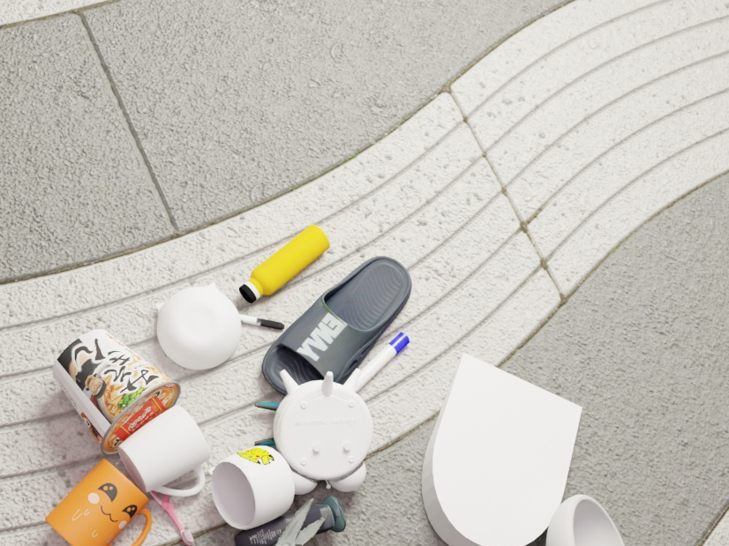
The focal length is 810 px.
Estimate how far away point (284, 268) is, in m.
1.123
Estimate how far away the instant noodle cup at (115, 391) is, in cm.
102.0
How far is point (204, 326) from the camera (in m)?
1.059
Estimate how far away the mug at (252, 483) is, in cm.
102.1
